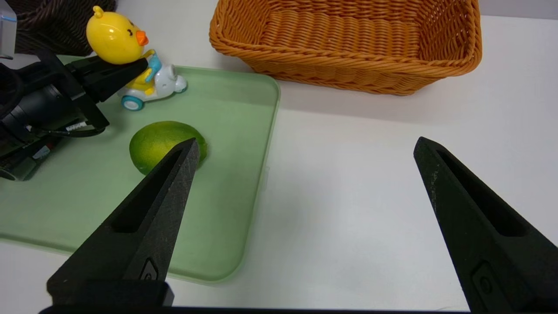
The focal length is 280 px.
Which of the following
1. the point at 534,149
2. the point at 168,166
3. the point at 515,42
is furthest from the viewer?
the point at 515,42

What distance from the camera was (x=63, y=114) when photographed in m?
0.30

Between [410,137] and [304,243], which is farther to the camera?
[410,137]

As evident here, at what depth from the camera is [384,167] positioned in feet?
1.10

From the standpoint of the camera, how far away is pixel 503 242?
6.7cm

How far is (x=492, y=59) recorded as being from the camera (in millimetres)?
390

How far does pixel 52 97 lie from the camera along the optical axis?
28.5 centimetres

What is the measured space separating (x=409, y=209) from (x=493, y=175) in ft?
0.36

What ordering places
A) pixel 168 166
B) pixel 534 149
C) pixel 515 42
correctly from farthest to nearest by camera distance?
pixel 515 42
pixel 534 149
pixel 168 166

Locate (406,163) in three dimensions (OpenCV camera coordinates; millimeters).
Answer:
(149, 5, 335)

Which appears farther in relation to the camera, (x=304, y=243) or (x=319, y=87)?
(x=319, y=87)

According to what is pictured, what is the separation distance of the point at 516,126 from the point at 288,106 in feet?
0.93

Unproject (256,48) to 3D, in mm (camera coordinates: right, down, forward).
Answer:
(-28, -122, 309)

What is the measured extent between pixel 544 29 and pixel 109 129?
2.075 feet

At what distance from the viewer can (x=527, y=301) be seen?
5.9 cm

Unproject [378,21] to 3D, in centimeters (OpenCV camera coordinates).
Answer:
(14.3, -20.4, 41.6)

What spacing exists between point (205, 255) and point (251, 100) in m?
0.21

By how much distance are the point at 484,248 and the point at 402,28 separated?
1.359ft

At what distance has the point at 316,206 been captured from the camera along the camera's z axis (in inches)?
12.62

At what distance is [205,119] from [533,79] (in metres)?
0.44

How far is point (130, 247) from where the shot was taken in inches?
2.56

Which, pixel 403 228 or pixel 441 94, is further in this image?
pixel 441 94

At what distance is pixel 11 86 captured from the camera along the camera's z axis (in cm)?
26.8
